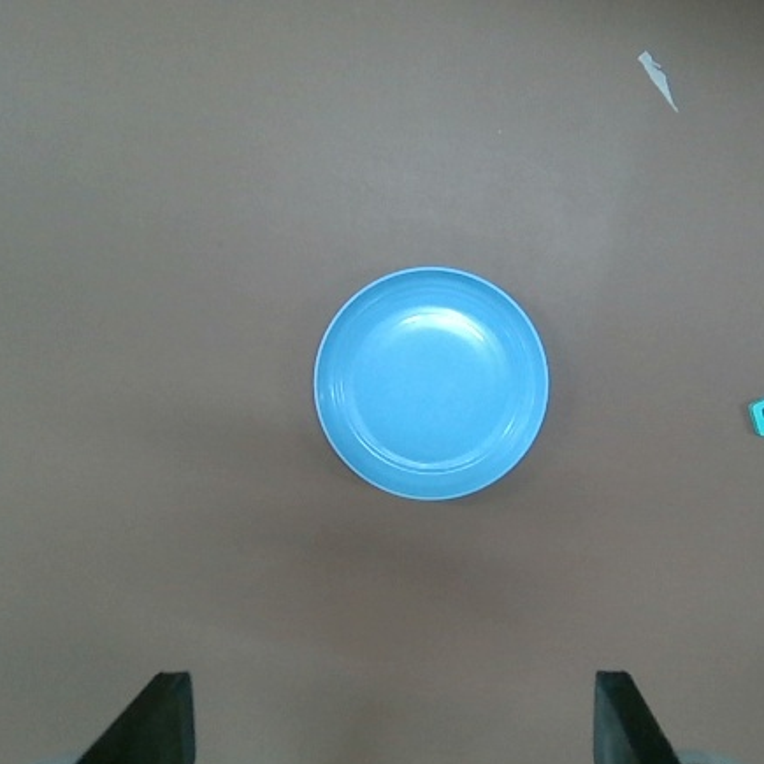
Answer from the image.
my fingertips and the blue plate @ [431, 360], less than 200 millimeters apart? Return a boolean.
False
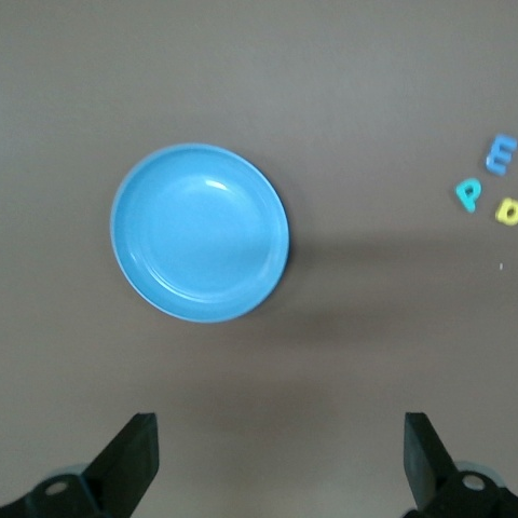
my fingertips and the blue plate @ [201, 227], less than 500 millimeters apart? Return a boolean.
True
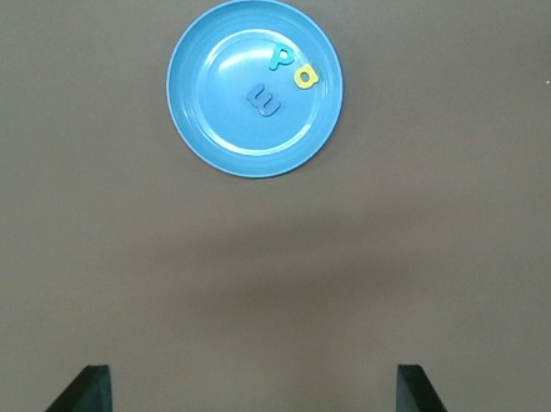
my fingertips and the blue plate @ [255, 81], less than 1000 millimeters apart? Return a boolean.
True
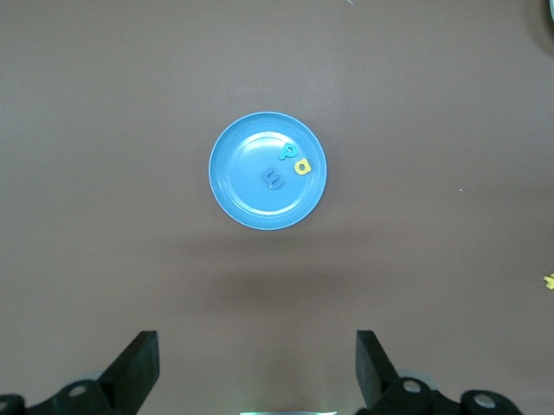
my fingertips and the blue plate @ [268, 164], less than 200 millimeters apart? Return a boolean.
False
